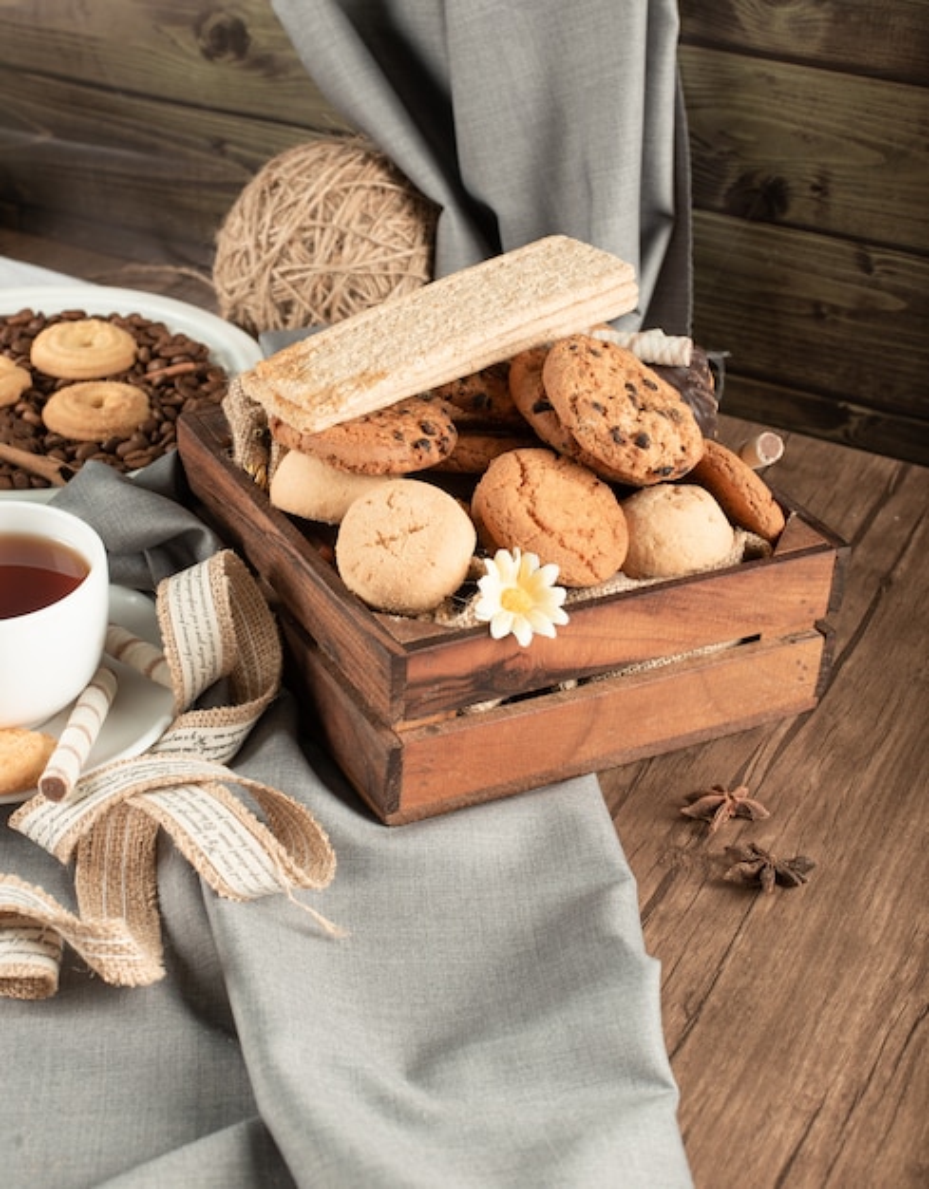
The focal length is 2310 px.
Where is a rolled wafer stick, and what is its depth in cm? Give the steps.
Pixel: (78, 736)
Opposite edges: (50, 800), (111, 669)
Size in the image = √((111 − 50)² + (800 − 669)²) = 145 px
Actual size ≈ 5.0 cm
Depth = focal length × actual size / size in the image = 2310 × 5.0 / 145 = 79.7 cm
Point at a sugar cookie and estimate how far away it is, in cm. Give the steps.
Pixel: (553, 515)
Opposite edges: (487, 473), (624, 557)
Size in the image = √((624 − 487)² + (557 − 473)²) = 161 px
Actual size ≈ 5.7 cm
Depth = focal length × actual size / size in the image = 2310 × 5.7 / 161 = 81.8 cm
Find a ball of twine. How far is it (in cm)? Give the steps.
Pixel: (322, 238)
Opposite edges: (215, 287), (418, 192)
Size in the image = √((418 − 215)² + (287 − 192)²) = 224 px
Actual size ≈ 11.3 cm
Depth = focal length × actual size / size in the image = 2310 × 11.3 / 224 = 116.5 cm
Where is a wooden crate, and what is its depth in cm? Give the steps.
Pixel: (549, 688)
Opposite edges: (287, 637), (823, 682)
Size in the image = √((823 − 287)² + (682 − 637)²) = 538 px
Actual size ≈ 19.6 cm
Depth = focal length × actual size / size in the image = 2310 × 19.6 / 538 = 84.2 cm
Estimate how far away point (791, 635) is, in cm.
88.0
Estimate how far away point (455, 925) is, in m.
0.789
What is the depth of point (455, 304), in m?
0.894
